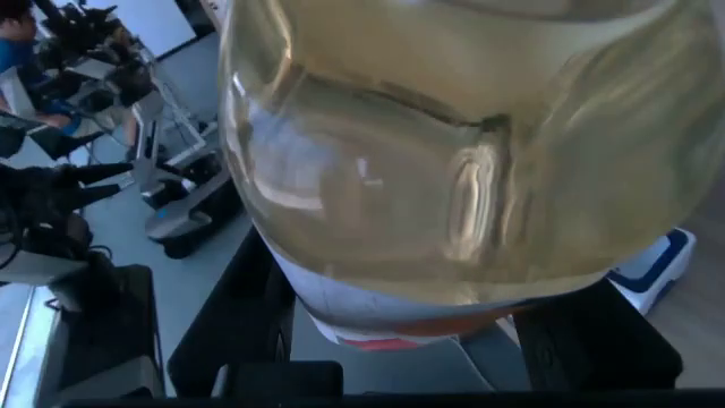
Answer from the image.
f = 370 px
Q: Report the depth value at the point at (409, 382). No need to be exact.
A: 116 centimeters
Q: Distance of the point at (719, 340) from the lens? No need to be exact.
A: 37 centimeters
Q: How much more distant than the point at (722, 368) is the point at (706, 211)? No need to be exact.
A: 12 centimeters
Q: How much distance separates the camera from the point at (709, 302)? No need to be exact.
A: 40 centimeters
Q: How far away does the point at (694, 219) sit from the point where this was shot? No need to be exact.
A: 46 centimeters
